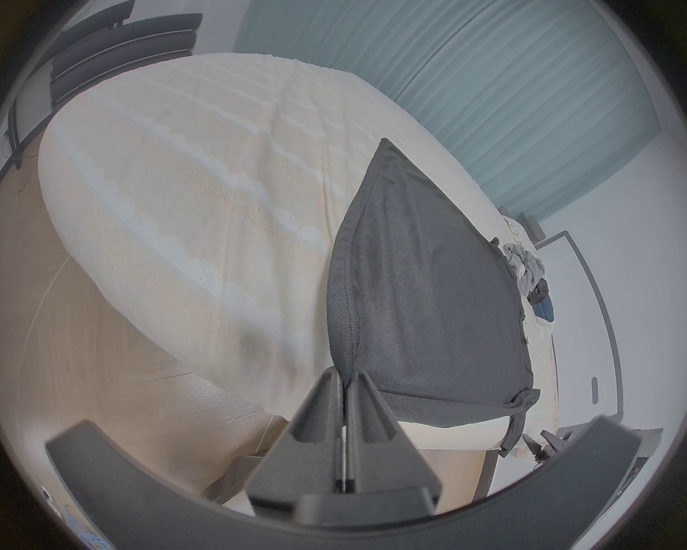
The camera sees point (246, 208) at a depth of 12.5 cm.
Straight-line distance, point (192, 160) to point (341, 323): 17.8 cm.
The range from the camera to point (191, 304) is 9.0 cm.
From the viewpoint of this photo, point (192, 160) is 11.3 cm away.
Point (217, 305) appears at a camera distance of 9.7 cm.
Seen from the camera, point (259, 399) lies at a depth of 10.6 cm.
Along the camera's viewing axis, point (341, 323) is 11.4 cm out.
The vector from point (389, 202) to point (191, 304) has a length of 22.2 cm.
